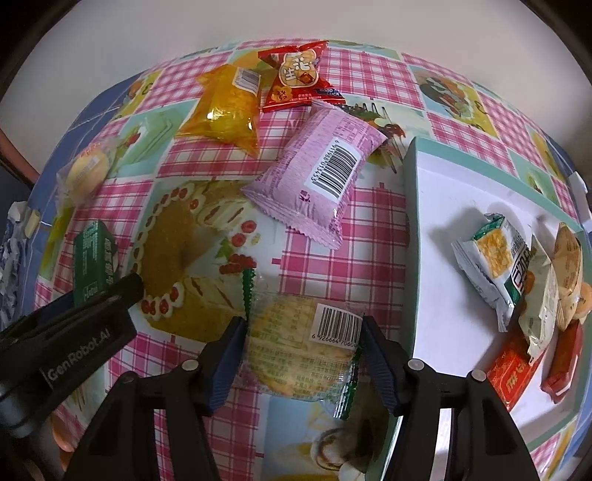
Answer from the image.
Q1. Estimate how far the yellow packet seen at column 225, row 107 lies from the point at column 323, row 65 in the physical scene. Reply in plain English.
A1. It comes to 16.6cm.

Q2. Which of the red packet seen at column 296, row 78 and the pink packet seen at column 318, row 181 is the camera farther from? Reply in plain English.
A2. The red packet.

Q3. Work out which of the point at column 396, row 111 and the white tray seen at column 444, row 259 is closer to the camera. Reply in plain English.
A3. The white tray seen at column 444, row 259, it seems.

